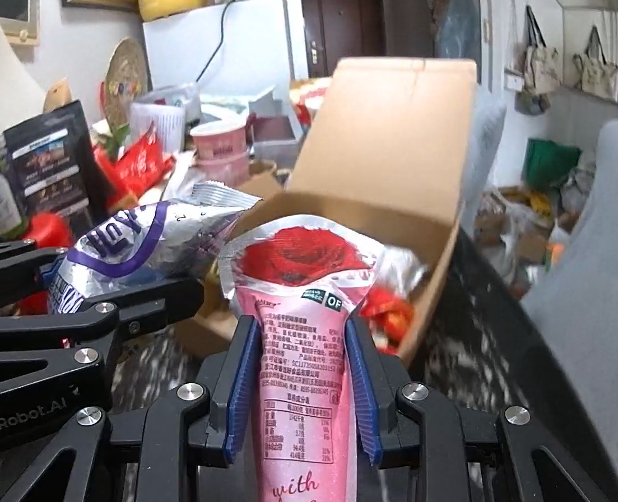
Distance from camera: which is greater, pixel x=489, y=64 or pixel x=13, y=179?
Pixel x=489, y=64.
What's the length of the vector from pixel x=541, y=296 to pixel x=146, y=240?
70.4 centimeters.
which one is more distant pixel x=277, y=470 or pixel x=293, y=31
Pixel x=293, y=31.
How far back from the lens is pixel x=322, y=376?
10.5 centimeters.
